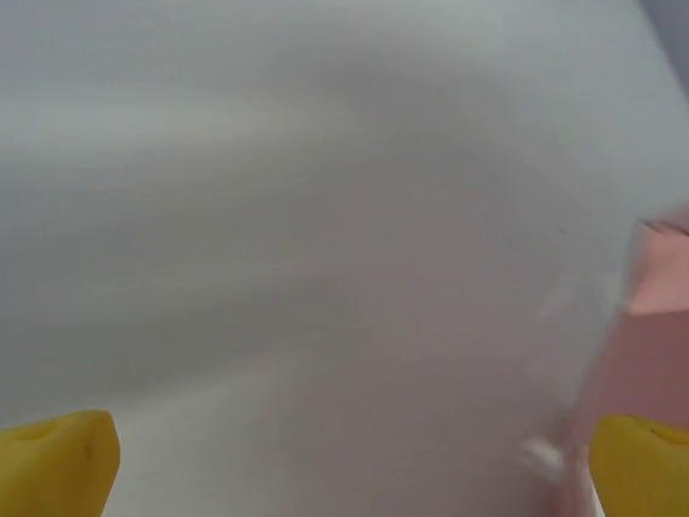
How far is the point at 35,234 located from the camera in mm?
160

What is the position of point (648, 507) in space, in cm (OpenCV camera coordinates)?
(4.9, 4.0, 7.5)

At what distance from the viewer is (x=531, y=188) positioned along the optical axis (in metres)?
0.327

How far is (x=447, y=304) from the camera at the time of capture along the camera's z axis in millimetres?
250

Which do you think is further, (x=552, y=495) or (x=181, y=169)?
(x=552, y=495)

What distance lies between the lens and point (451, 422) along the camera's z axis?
0.226m

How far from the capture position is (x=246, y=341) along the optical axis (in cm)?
18.7

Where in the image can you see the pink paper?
(679, 333)

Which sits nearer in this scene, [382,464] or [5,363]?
[5,363]

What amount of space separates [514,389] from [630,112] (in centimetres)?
35.1

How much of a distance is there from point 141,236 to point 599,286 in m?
0.301

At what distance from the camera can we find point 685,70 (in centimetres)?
58.8

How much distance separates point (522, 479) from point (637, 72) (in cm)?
46.8

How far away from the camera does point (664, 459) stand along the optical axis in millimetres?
71

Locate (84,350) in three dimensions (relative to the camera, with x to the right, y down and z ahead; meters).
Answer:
(-0.087, 0.031, 0.157)

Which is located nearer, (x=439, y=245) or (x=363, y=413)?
(x=363, y=413)

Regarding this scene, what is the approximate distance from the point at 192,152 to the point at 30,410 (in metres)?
0.112

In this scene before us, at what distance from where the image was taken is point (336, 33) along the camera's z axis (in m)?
0.273
